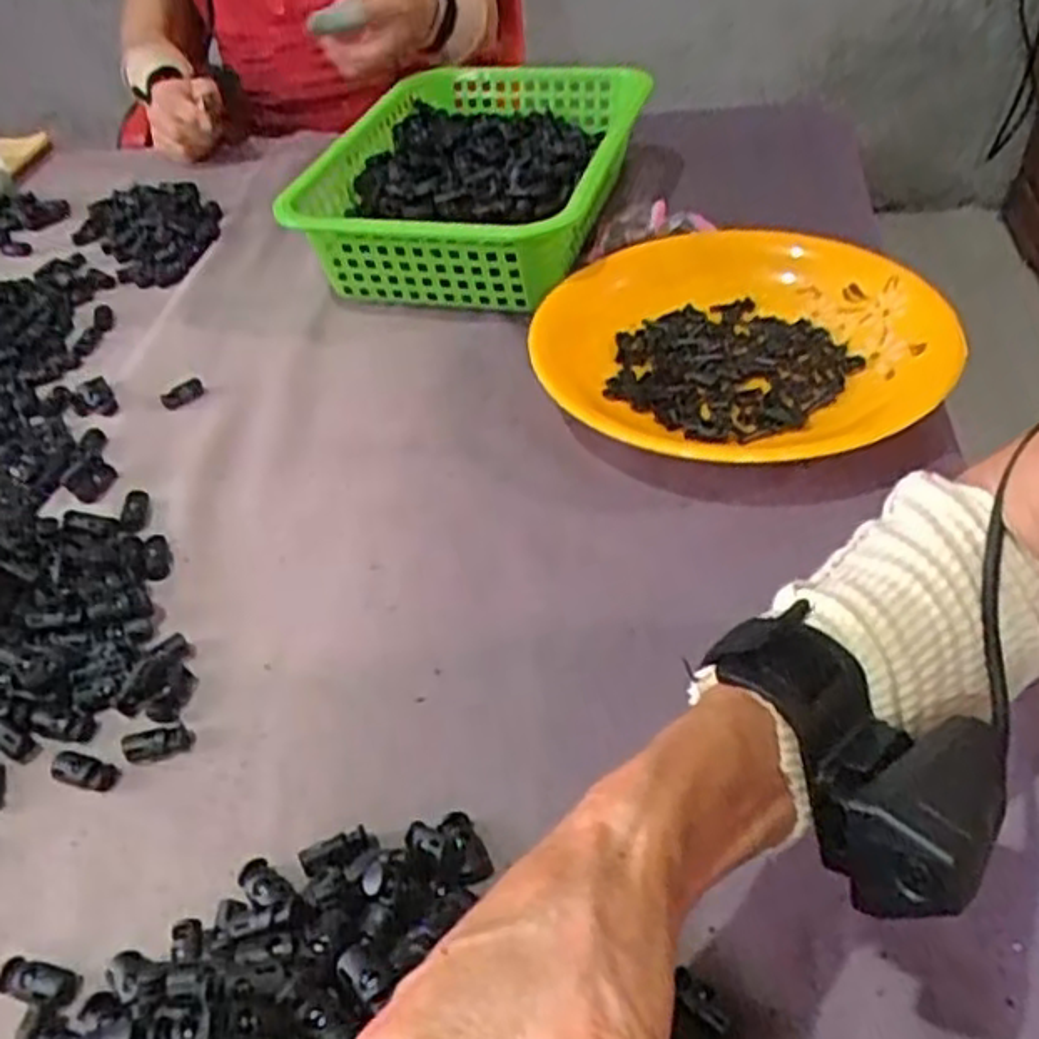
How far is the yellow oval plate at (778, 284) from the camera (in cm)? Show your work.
Endpoints: (529, 346), (967, 346)
Actual size ~ 26.7 cm
Size in the image = 967 - 529 = 438 px
Focal length ~ 970 px
Depth = focal length * actual size / size in the image = 970 * 26.7 / 438 = 59.1 cm
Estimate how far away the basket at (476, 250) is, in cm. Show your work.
Endpoints: (277, 196), (603, 208)
Actual size ~ 25.5 cm
Size in the image = sqrt((603 - 277)**2 + (208 - 196)**2) = 326 px
Depth = focal length * actual size / size in the image = 970 * 25.5 / 326 = 75.9 cm
